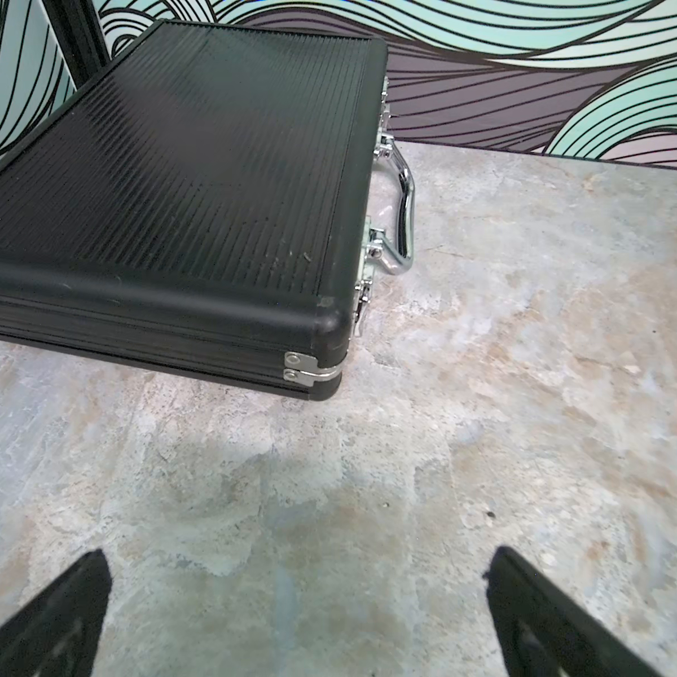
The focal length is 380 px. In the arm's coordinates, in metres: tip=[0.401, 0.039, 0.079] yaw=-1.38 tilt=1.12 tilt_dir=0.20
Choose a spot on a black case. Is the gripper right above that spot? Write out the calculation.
Black case: pixel (159, 236)
Where the gripper would land: (300, 597)
Offset right in the picture ≈ -0.070 m
Offset up in the picture ≈ 0.139 m
Picture right, in the arm's axes = (cos(yaw), sin(yaw)) = (cos(-1.38), sin(-1.38)) = (0.190, -0.982)
Picture up, in the arm's axes = (-sin(yaw), cos(yaw)) = (0.982, 0.190)
Move = offset right × picture right + offset up × picture up = -0.070 × (0.190, -0.982) + 0.139 × (0.982, 0.190) = (0.123, 0.095) m
Goal = tip + move = (0.401, 0.039) + (0.123, 0.095) = (0.524, 0.134) m
Length of the move = √(0.123² + 0.095²) = 0.155 m
Lined up (within 0.02 m)? 0.155 ≥ 0.02, so no
